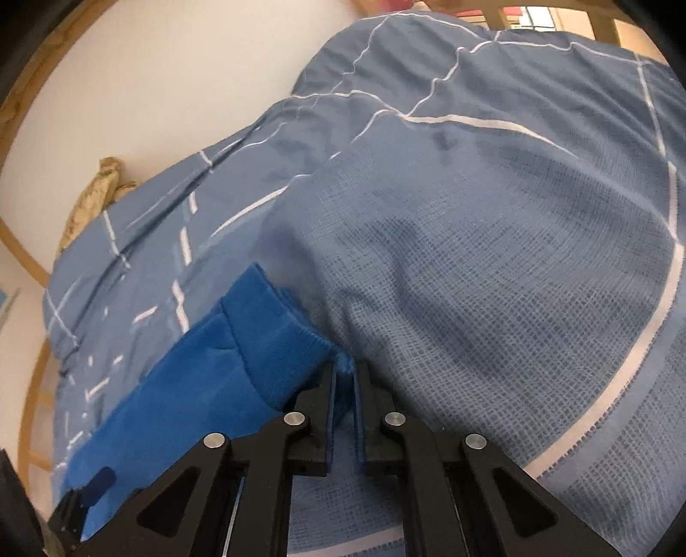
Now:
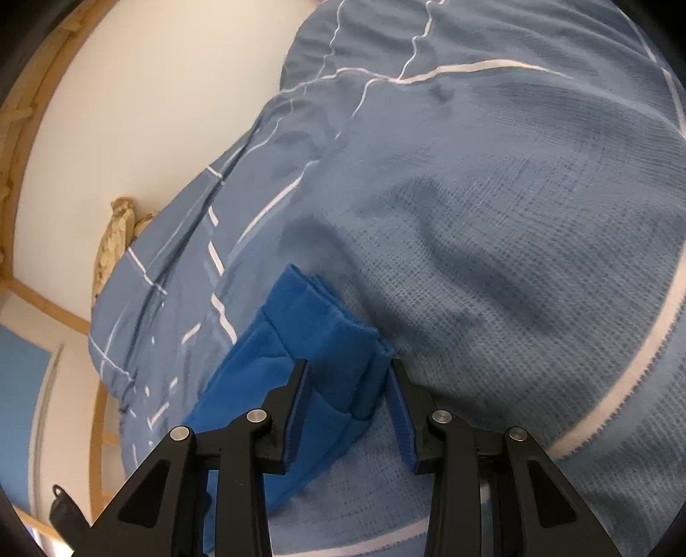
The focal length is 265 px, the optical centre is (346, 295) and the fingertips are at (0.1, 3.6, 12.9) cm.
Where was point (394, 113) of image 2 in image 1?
[394, 149]
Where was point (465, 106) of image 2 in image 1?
[464, 158]
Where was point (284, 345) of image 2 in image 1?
[236, 339]
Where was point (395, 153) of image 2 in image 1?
[386, 187]
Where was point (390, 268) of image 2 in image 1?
[358, 299]
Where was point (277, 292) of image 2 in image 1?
[238, 286]
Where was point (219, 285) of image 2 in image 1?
[184, 273]
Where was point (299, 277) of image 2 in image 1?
[261, 277]
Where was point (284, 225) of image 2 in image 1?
[262, 231]
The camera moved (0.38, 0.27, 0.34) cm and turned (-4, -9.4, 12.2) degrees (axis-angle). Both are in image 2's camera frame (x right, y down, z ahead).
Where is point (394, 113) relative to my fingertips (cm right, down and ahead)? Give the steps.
In image 1: (394, 149)
Lens distortion: too large to triangulate
Depth by eye ≈ 17.2 cm
Right of the camera ≈ 3.9 cm
Down from the camera ≈ -14.5 cm
From the fingertips = (right, down, depth) - fingertips = (3.9, -14.5, 17.2) - (0.1, 3.6, 12.9) = (3.8, -18.1, 4.3) cm
Would the fingertips close on that exact spot? no
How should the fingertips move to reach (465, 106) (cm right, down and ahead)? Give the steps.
In image 1: (464, 158)
Lens distortion: too large to triangulate
Depth by eye ≈ 12.6 cm
Right of the camera ≈ 7.7 cm
Down from the camera ≈ -12.3 cm
From the fingertips = (right, down, depth) - fingertips = (7.7, -12.3, 12.6) - (0.1, 3.6, 12.9) = (7.6, -15.9, -0.3) cm
Would the fingertips close on that exact spot? no
